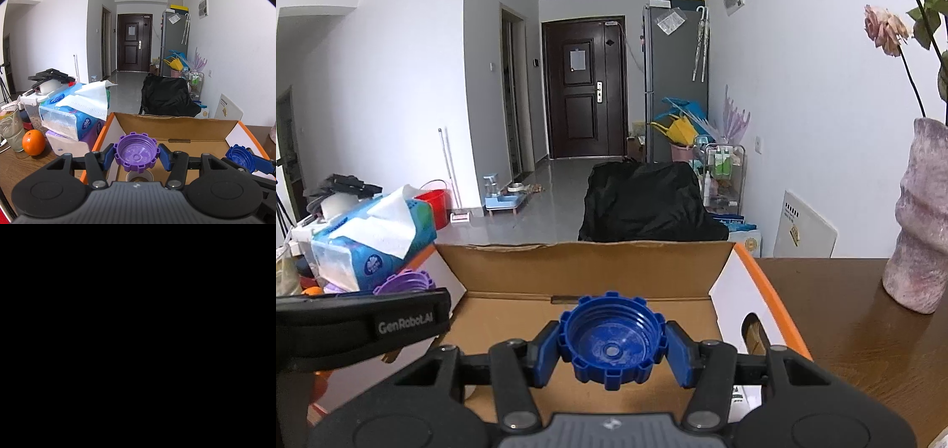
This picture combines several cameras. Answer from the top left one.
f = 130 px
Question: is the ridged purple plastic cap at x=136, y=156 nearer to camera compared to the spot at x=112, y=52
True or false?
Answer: True

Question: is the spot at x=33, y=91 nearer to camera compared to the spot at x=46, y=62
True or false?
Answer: True

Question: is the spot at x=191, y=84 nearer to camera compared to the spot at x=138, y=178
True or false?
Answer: False

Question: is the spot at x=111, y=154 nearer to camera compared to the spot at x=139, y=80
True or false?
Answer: True

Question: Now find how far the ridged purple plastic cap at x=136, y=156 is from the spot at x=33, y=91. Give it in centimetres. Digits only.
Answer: 32.5

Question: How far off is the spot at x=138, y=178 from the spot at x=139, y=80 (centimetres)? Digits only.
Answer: 350.7

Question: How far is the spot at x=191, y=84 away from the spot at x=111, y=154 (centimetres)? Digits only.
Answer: 176.9

